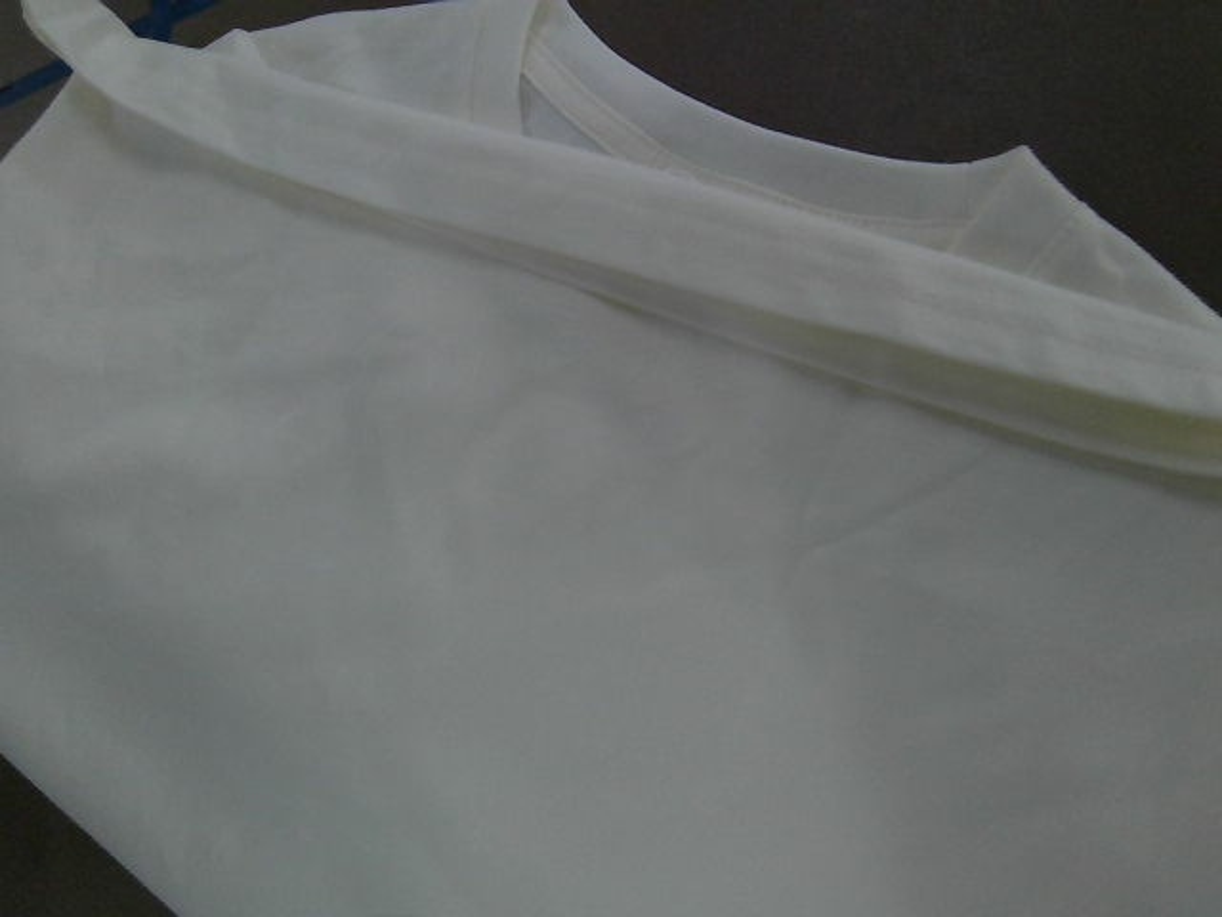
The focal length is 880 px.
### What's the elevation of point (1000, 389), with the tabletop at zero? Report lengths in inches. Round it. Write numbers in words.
Zero inches.

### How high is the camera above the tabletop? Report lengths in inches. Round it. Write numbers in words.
Ten inches.

